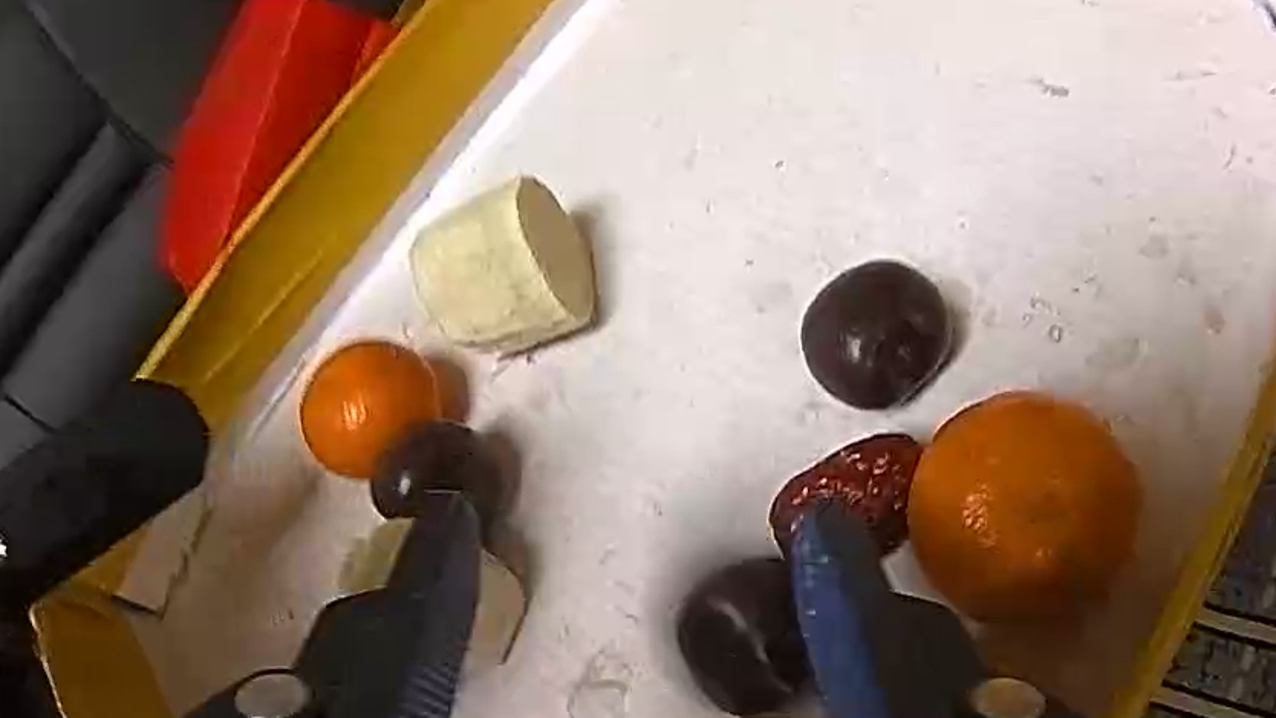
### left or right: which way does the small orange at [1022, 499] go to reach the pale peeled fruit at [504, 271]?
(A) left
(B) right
A

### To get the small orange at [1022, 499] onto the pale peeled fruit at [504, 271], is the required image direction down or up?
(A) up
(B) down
A

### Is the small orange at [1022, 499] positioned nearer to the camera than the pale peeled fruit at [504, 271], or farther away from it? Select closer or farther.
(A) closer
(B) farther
A

